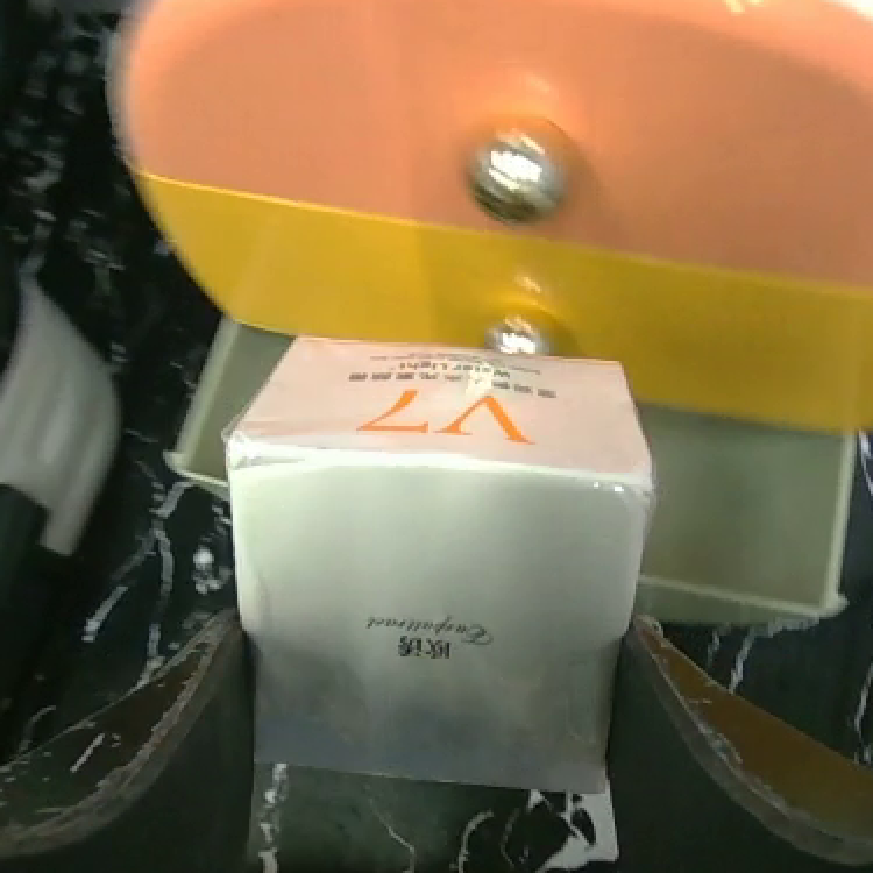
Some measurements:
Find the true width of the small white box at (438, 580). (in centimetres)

5.3

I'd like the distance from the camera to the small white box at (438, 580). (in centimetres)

12.0

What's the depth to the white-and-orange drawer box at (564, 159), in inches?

7.7

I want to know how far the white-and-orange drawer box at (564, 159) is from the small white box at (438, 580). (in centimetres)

11.7

